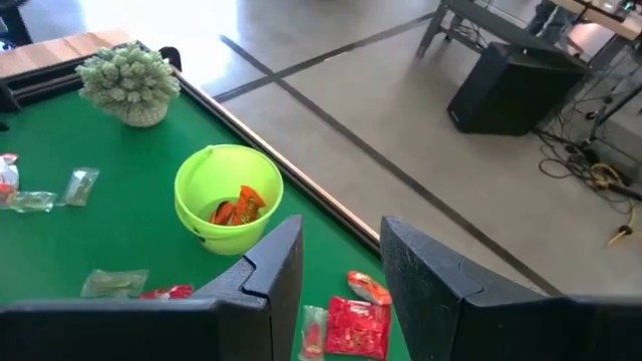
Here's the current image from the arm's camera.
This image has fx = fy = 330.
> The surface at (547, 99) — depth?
2.203 m
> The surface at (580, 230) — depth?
1.993 m
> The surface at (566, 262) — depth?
1.805 m
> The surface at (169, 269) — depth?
0.478 m
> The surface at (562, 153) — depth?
2.470 m
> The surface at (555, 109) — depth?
2.386 m
